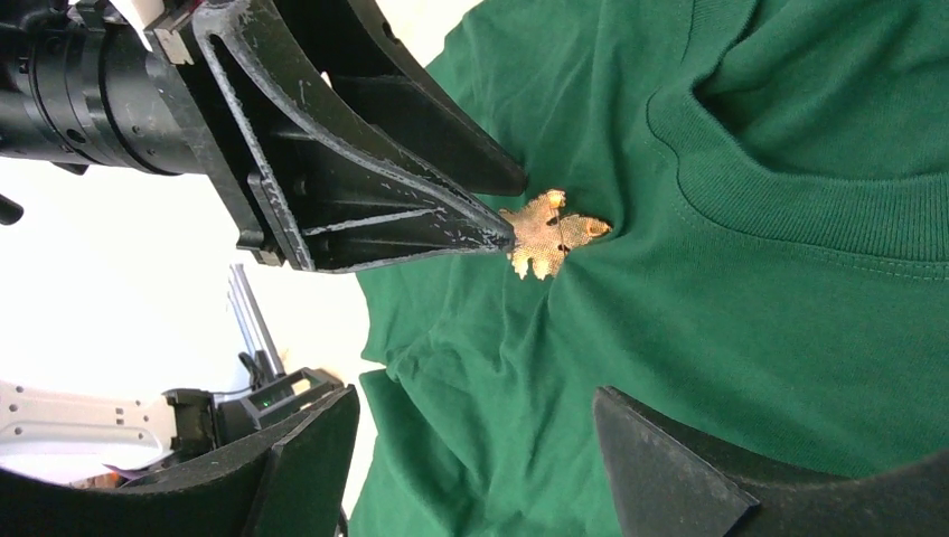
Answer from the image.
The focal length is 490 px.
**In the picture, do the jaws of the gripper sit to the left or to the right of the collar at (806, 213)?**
left

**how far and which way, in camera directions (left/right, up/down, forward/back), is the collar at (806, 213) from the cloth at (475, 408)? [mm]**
right 99 mm, up 96 mm, back 145 mm

